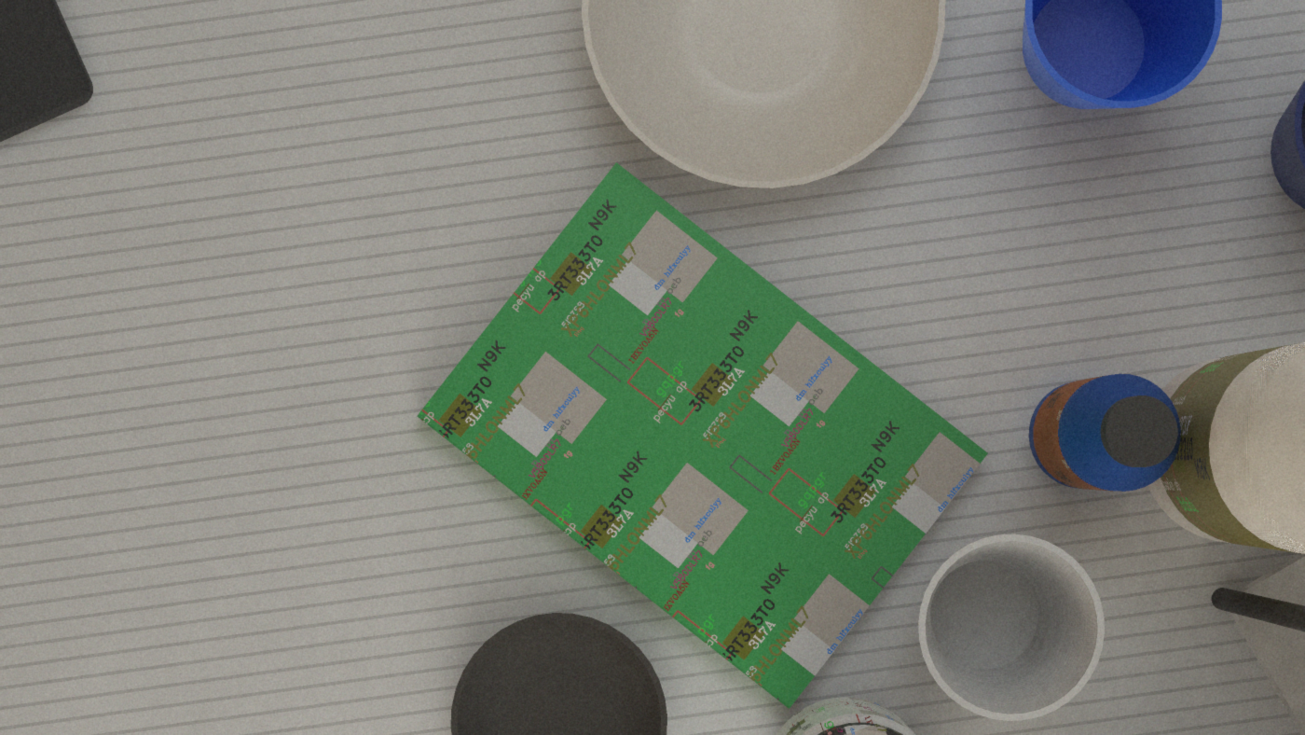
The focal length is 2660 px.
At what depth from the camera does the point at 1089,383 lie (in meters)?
1.153

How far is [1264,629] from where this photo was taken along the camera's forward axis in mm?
1241

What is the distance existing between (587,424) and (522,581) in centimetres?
8.2

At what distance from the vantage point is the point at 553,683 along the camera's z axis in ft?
4.098

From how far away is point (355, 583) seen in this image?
1.255 m

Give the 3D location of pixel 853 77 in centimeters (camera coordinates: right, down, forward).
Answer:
(9.5, -13.7, 125.4)

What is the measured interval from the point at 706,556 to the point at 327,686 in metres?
0.189

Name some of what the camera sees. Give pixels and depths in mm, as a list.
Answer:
- book [702, 435]: 1241 mm
- bottle [1105, 433]: 1106 mm

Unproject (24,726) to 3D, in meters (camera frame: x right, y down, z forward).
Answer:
(-0.296, 0.169, 1.252)

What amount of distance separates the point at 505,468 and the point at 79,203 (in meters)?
0.239

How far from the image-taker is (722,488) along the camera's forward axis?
1.240 m

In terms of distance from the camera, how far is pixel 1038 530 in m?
1.256

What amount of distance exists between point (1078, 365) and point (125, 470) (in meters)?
0.453

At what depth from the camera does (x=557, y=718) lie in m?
1.249

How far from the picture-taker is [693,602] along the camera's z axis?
123.8 centimetres
